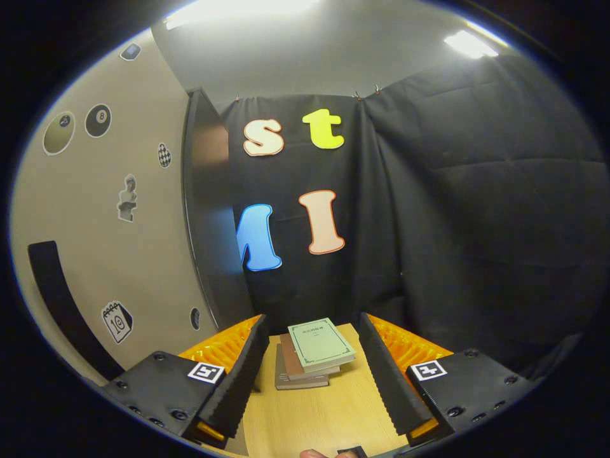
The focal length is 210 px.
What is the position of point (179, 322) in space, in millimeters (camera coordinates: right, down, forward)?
(-192, 158, 234)

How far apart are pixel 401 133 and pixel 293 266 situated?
33.10 inches

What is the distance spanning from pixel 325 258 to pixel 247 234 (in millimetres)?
368

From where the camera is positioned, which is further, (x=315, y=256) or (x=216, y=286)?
(x=315, y=256)

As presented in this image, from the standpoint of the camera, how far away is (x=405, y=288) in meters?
0.76

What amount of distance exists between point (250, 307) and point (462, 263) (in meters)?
0.78

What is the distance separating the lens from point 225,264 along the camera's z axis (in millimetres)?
494

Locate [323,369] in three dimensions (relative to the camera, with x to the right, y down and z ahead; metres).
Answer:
(0.050, 0.479, 0.471)

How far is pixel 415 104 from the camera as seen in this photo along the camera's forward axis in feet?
2.11

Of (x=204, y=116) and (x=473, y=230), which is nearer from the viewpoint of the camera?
(x=204, y=116)

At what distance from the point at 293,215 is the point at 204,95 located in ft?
2.13

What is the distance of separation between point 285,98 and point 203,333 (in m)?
1.18

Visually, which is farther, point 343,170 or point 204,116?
point 343,170

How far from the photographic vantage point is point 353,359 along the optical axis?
48.7 centimetres

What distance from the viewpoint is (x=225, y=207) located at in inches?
22.65

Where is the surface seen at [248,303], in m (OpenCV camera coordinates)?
(-0.197, 0.291, 0.641)

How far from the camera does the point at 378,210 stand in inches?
34.48

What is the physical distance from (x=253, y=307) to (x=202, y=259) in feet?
1.94

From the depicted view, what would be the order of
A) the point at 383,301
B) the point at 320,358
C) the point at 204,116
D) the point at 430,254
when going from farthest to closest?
the point at 383,301 → the point at 430,254 → the point at 320,358 → the point at 204,116

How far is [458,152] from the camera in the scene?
531mm

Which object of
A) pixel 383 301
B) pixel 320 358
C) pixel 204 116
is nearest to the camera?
pixel 204 116

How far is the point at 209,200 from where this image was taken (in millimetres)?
431

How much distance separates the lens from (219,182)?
532 mm
